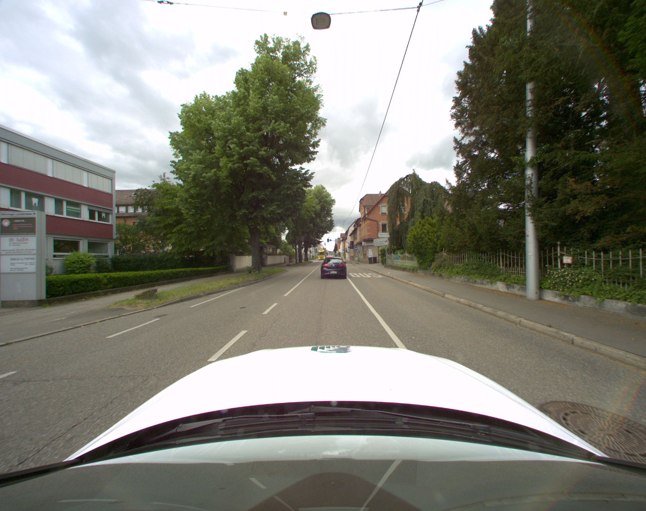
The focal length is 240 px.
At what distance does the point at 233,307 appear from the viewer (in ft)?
25.9

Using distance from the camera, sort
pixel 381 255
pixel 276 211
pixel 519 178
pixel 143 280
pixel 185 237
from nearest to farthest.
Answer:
pixel 519 178 < pixel 143 280 < pixel 276 211 < pixel 185 237 < pixel 381 255

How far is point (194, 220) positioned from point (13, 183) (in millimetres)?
12423

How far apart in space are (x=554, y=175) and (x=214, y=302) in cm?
1158

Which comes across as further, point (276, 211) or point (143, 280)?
point (276, 211)

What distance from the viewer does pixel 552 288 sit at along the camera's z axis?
22.1ft

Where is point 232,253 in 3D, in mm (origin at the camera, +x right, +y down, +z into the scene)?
(-9573, -46, 24418)

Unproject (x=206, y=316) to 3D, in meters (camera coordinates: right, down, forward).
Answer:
(-3.42, 1.73, 6.85)

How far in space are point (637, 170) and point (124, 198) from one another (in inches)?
2078

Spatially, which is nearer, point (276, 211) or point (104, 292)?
point (104, 292)

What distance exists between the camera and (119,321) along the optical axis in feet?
22.1

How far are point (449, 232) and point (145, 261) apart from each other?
26910mm

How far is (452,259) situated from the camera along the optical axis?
41.7 feet

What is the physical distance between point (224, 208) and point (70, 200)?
14.6m

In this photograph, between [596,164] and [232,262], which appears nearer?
[596,164]

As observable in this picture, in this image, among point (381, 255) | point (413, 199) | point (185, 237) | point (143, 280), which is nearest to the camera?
point (143, 280)

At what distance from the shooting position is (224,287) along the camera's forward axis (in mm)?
12116

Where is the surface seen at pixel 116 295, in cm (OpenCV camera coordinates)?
(-937, 181, 1074)

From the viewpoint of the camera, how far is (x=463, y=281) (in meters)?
11.2

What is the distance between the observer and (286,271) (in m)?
25.7

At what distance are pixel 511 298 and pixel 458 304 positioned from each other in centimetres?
149

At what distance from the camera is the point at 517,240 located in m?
7.69

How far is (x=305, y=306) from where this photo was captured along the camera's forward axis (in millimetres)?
7370
